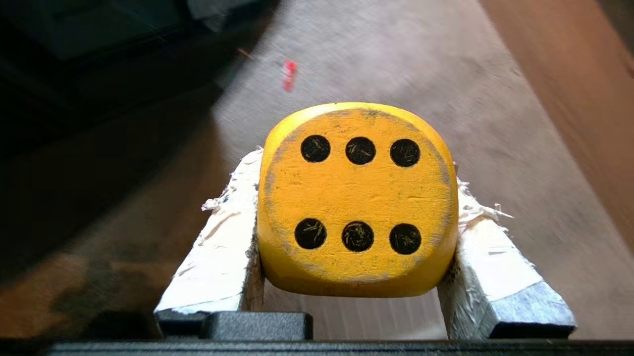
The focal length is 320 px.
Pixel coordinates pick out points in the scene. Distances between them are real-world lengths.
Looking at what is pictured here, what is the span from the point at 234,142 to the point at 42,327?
0.485 meters

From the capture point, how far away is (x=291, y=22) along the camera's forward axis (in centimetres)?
73.5

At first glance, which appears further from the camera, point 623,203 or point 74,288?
point 623,203

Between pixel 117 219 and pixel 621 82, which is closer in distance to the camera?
pixel 117 219

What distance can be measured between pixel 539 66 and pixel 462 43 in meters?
0.208

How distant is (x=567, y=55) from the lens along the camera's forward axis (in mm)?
802

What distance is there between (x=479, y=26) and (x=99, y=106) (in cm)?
86.6

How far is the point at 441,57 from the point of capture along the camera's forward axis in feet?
2.485

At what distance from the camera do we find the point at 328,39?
0.736 meters

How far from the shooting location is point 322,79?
28.15 inches

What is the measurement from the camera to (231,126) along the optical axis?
0.674 m

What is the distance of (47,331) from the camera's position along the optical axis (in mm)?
575

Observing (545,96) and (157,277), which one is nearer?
(157,277)

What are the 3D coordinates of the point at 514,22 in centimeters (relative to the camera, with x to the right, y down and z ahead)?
(50.8, -40.6, 80.4)

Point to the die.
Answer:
[357, 197]

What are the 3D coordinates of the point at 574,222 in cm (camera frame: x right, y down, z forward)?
(58.7, 9.6, 71.2)

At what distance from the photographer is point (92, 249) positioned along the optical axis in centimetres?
60.4

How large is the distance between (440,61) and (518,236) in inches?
17.26
